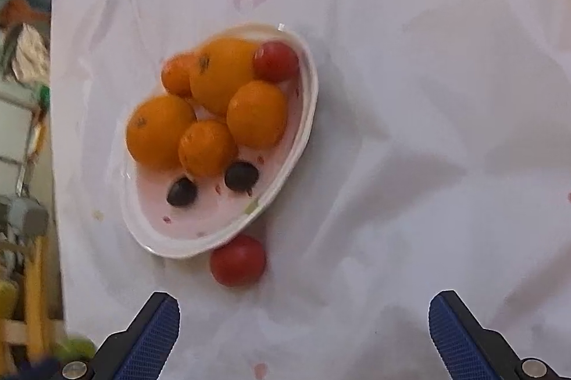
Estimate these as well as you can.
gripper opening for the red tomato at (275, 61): 3cm
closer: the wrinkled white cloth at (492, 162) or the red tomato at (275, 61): the wrinkled white cloth
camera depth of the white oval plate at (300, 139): 21cm
